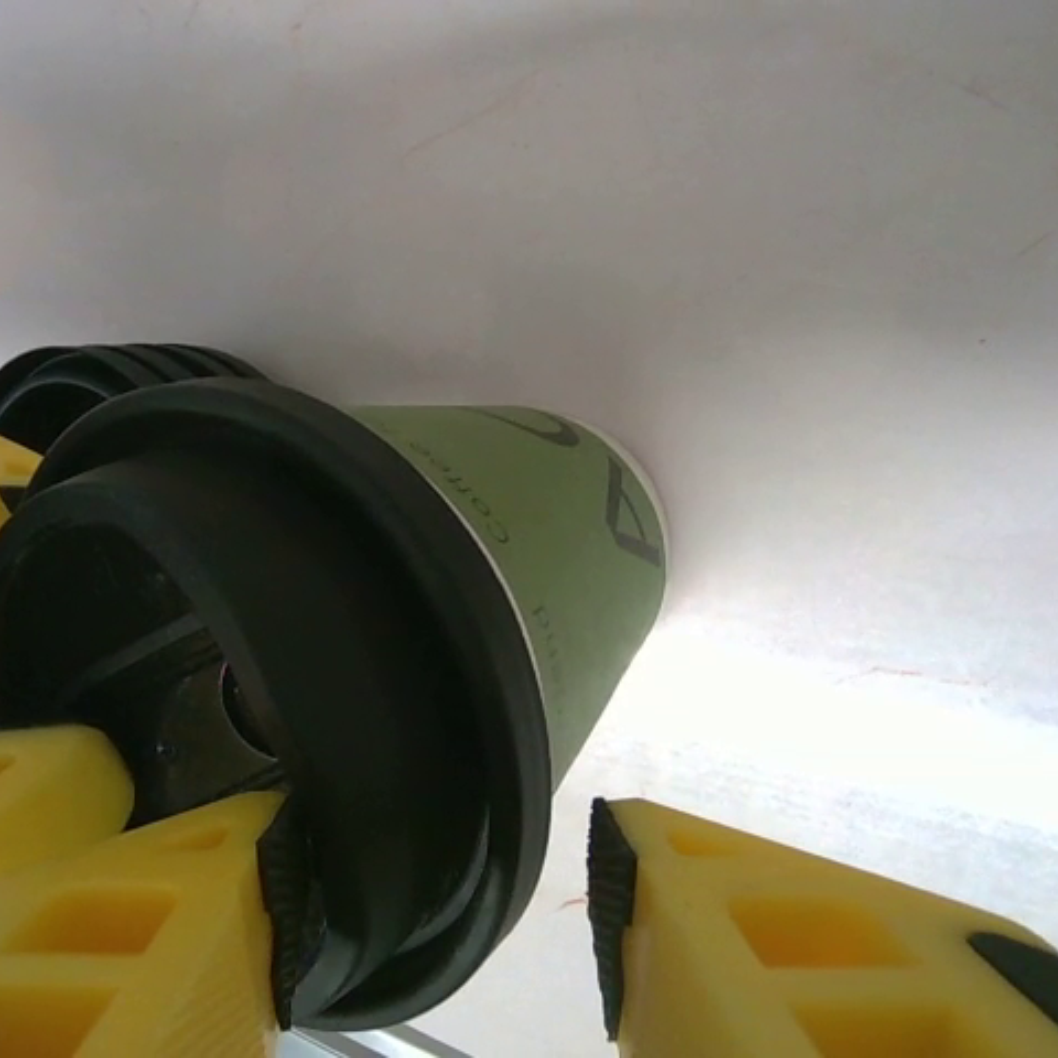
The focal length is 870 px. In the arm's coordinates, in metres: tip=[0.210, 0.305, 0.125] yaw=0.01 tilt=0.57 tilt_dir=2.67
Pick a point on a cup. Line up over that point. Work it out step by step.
Cup: pixel (554, 549)
Where the gripper would land: (451, 838)
Error right in the image ≈ -0.003 m
Error up in the image ≈ 0.025 m
Image right, in the arm's axes = (cos(yaw), sin(yaw)) = (cos(0.01), sin(0.01)) = (1.000, 0.010)
Image up, in the arm's axes = (-sin(yaw), cos(yaw)) = (-0.010, 1.000)
Move = error right * image right + error up * image up = -0.003 * (1.000, 0.010) + 0.025 * (-0.010, 1.000) = (-0.003, 0.025) m
Target = tip + move = (0.210, 0.305) + (-0.003, 0.025) = (0.207, 0.330) m
Distance to move = sqrt((-0.003)^2 + 0.025^2) = 0.025 m
Lined up to begin with (within 0.02 m)? 0.025 >= 0.02, so no
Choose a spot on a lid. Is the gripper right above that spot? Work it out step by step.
Lid: pixel (287, 620)
Where the gripper would land: (451, 838)
Error right in the image ≈ -0.012 m
Error up in the image ≈ 0.026 m
Image right, in the arm's axes = (cos(yaw), sin(yaw)) = (cos(0.01), sin(0.01)) = (1.000, 0.010)
Image up, in the arm's axes = (-sin(yaw), cos(yaw)) = (-0.010, 1.000)
Move = error right * image right + error up * image up = -0.012 * (1.000, 0.010) + 0.026 * (-0.010, 1.000) = (-0.012, 0.026) m
Target = tip + move = (0.210, 0.305) + (-0.012, 0.026) = (0.198, 0.331) m
Distance to move = sqrt((-0.012)^2 + 0.026^2) = 0.029 m
Lined up (within 0.02 m)? 0.029 >= 0.02, so no
